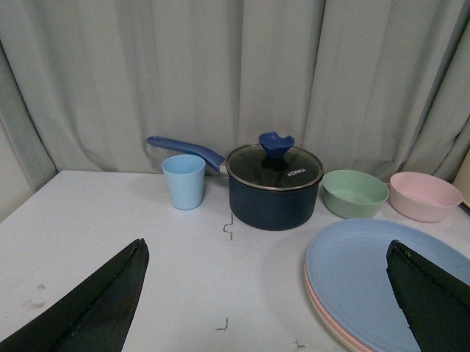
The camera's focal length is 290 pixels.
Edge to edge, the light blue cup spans 6.3 centimeters.
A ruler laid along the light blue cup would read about 10.3 centimeters.
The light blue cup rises 8.6 centimeters from the table.
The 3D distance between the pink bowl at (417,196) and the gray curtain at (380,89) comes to 23.8 centimeters.
